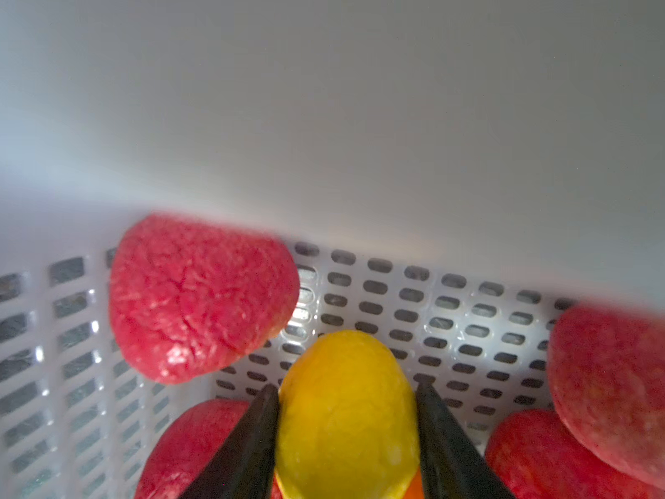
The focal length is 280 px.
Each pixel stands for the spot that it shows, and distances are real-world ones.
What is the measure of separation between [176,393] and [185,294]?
9.4cm

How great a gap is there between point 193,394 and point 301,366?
0.287 feet

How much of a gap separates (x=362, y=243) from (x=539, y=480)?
10.0cm

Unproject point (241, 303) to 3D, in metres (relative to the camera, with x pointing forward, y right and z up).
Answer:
(0.076, -0.024, -0.013)

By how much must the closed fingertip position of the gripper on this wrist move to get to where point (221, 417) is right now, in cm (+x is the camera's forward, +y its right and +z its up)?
(2.6, -5.0, -1.9)

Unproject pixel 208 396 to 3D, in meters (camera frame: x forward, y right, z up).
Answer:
(0.151, -0.064, -0.071)

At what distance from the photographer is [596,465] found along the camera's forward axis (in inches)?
3.57

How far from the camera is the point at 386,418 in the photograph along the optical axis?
0.262ft

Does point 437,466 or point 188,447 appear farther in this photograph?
point 188,447

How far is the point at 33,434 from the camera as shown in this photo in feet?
0.289

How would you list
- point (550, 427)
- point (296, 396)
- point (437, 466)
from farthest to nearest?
point (550, 427) → point (296, 396) → point (437, 466)

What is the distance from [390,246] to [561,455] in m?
0.091

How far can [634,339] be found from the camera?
0.072 m

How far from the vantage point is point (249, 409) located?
82 mm

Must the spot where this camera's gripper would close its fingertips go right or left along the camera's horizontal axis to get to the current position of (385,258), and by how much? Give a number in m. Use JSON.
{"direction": "right", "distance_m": 0.019}

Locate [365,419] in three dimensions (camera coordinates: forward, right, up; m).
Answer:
(0.079, 0.009, -0.044)

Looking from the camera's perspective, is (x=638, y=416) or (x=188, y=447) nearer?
(x=638, y=416)

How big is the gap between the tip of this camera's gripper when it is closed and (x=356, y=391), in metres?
0.017

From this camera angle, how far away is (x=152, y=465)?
4.42 inches

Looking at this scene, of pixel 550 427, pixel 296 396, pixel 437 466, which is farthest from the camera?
pixel 550 427

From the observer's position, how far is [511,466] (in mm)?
106

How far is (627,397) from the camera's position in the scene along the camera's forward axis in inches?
2.81

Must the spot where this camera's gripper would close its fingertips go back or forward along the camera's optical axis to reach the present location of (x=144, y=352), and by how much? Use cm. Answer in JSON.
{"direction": "back", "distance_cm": 2.0}

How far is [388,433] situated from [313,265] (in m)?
0.063

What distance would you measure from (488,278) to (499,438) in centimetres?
6.4

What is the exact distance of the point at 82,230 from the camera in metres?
0.082

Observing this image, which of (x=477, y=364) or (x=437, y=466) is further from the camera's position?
(x=477, y=364)
